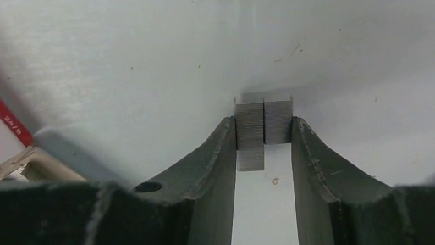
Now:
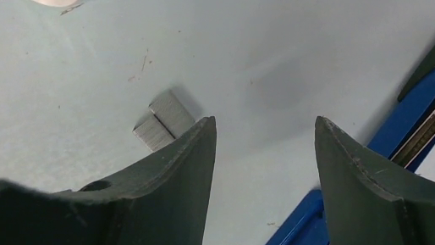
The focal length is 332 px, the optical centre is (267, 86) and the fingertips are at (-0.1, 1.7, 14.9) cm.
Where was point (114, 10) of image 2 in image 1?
out of view
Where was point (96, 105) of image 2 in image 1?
[234, 76]
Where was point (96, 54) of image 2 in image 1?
[256, 25]
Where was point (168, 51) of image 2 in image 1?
[322, 45]
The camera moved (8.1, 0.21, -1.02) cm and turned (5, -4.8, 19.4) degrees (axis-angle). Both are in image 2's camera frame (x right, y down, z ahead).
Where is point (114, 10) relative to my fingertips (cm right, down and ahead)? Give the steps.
Same point in image 1: out of view, so can't triangulate
Depth by eye ≈ 15.3 cm
Right of the camera = (x − centre x) × depth ÷ focal length = (114 − 267) × 15.3 ÷ 332 = -7.1 cm
Down from the camera = (y − centre y) × depth ÷ focal length = (10 − 86) × 15.3 ÷ 332 = -3.5 cm
From the fingertips = (right, down, depth) − fingertips = (-7.1, -3.5, 15.3) − (-0.1, 1.7, 14.9) = (-7.0, -5.2, 0.4) cm
Is that point where the fingertips would close? no
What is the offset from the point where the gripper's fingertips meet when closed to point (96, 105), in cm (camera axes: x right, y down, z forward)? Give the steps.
Same point in image 1: (234, 76)
Lens distortion: small
With the camera's turn undone = (234, 76) rotated by (-5, 4.8, -19.4) degrees = (265, 111)
Shift in x = 265 − 96 = 169 px
Pixels from centre = 265 − 267 = -2 px
Depth = (focal length × move right − pixels from centre × move ahead) ÷ shift = (332 × 8.1 − (-2) × (-1.02)) ÷ 169 = (2689.2 − 2.04) ÷ 169 = 2687.16 ÷ 169 = 15.9 cm
Right of the camera = (x − centre x) × depth ÷ focal length = (96 − 267) × 15.9 ÷ 332 = -8.2 cm
Down from the camera = (y − centre y) × depth ÷ focal length = (105 − 86) × 15.9 ÷ 332 = 0.9 cm
From the fingertips = (right, down, depth) − fingertips = (-8.2, 0.9, 15.9) − (-0.1, 1.7, 14.9) = (-8.1, -0.8, 1.0) cm
Is that point where the fingertips would close? no
